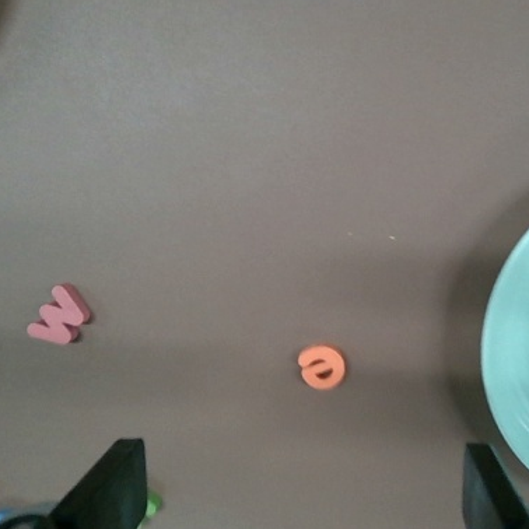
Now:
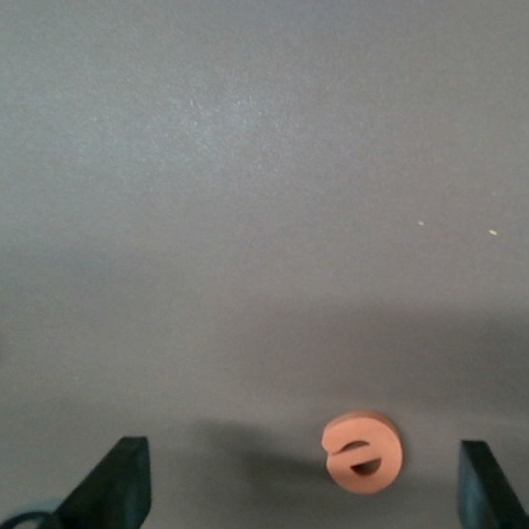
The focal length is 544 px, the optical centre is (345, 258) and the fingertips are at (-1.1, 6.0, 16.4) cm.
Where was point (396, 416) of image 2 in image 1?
[341, 344]
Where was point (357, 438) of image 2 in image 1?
[319, 358]
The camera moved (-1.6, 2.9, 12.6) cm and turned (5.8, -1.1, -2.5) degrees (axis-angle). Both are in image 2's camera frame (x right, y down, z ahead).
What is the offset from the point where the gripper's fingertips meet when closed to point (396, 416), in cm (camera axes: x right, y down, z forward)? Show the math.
Same point in image 1: (341, 344)
Lens distortion: small
Corrected for the turn = (341, 344) rotated by (-5.8, 1.1, 2.5) degrees = (346, 402)
Parallax in x = 346 − 396 = -50 px
Pixels from centre = 346 − 345 = 1 px
Depth = (focal length × move right − pixels from centre × move ahead) / parallax = (544 × (-1.6) − 1 × 12.6) / (-50) = (-870.4 − 12.6) / (-50) = -883 / (-50) = 17.7 cm
Right of the camera = (x − centre x) × depth / focal length = (396 − 345) × 17.7 / 544 = 1.7 cm
Down from the camera = (y − centre y) × depth / focal length = (416 − 258) × 17.7 / 544 = 5.1 cm
From the fingertips = (right, down, depth) − fingertips = (1.7, 5.1, 17.7) − (-1.1, 6.0, 16.4) = (2.8, -0.9, 1.3) cm
Between the fingers? maybe
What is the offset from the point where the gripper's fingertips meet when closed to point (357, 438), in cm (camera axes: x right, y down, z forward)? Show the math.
Same point in image 1: (319, 358)
Lens distortion: small
Corrected for the turn = (319, 358) rotated by (-5.8, 1.1, 2.5) degrees = (323, 415)
Parallax in x = 323 − 357 = -34 px
Pixels from centre = 323 − 345 = -22 px
Depth = (focal length × move right − pixels from centre × move ahead) / parallax = (544 × (-1.6) − (-22) × 12.6) / (-34) = (-870.4 − (-277.2)) / (-34) = -593.2 / (-34) = 17.4 cm
Right of the camera = (x − centre x) × depth / focal length = (357 − 345) × 17.4 / 544 = 0.4 cm
Down from the camera = (y − centre y) × depth / focal length = (438 − 258) × 17.4 / 544 = 5.8 cm
From the fingertips = (right, down, depth) − fingertips = (0.4, 5.8, 17.4) − (-1.1, 6.0, 16.4) = (1.5, -0.2, 1.0) cm
Between the fingers? maybe
